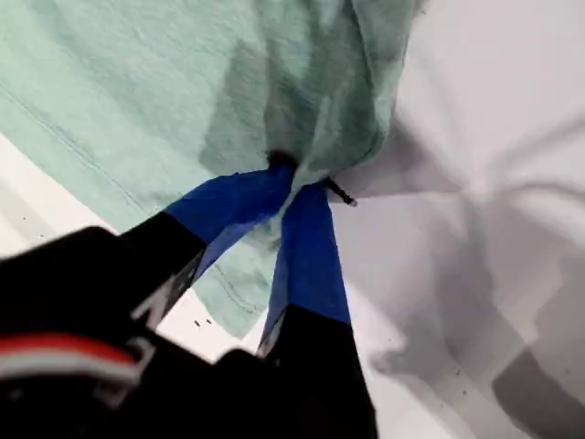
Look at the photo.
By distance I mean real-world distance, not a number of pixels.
the point at x=577, y=198 / the point at x=482, y=64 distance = 5.1cm
the point at x=577, y=198 depth (from camera) = 13.9cm
closer to viewer the point at x=482, y=64 vs the point at x=377, y=274 = The point at x=482, y=64
the point at x=376, y=233 distance from lens = 18.1cm
